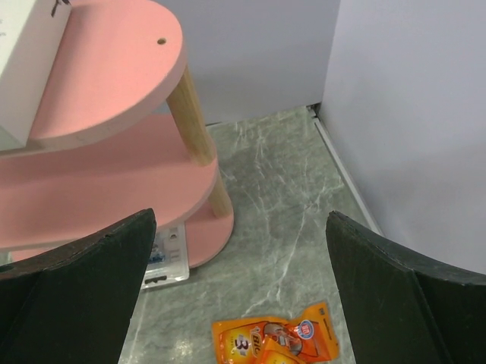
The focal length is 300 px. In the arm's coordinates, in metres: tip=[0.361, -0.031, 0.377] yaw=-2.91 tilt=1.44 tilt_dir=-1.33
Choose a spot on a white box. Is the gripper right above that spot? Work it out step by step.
White box: at (33, 24)
Spot straight below the gripper: (267, 317)
Gap right in the picture ~ -0.152 m
Gap up in the picture ~ 0.148 m
Picture right, in the arm's axes = (cos(yaw), sin(yaw)) = (cos(-2.91), sin(-2.91)) = (-0.973, -0.230)
Picture up, in the arm's axes = (-sin(yaw), cos(yaw)) = (0.230, -0.973)
Move = gap right * picture right + gap up * picture up = -0.152 * (-0.973, -0.230) + 0.148 * (0.230, -0.973) = (0.182, -0.109) m
Target = tip + move = (0.361, -0.031) + (0.182, -0.109) = (0.543, -0.140) m
Length of the move = sqrt(0.182**2 + (-0.109)**2) = 0.212 m
Lined up (within 0.02 m)? 0.212 >= 0.02, so no
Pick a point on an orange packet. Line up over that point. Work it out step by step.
Orange packet: at (307, 335)
Spot straight below the gripper: (267, 317)
Gap right in the picture ~ 0.057 m
Gap up in the picture ~ -0.025 m
Picture right, in the arm's axes = (cos(yaw), sin(yaw)) = (cos(-2.91), sin(-2.91)) = (-0.973, -0.230)
Picture up, in the arm's axes = (-sin(yaw), cos(yaw)) = (0.230, -0.973)
Move = gap right * picture right + gap up * picture up = 0.057 * (-0.973, -0.230) + (-0.025) * (0.230, -0.973) = (-0.061, 0.011) m
Target = tip + move = (0.361, -0.031) + (-0.061, 0.011) = (0.300, -0.020) m
Length of the move = sqrt((-0.061)**2 + 0.011**2) = 0.062 m
Lined up already (within 0.02 m)? 0.062 >= 0.02, so no
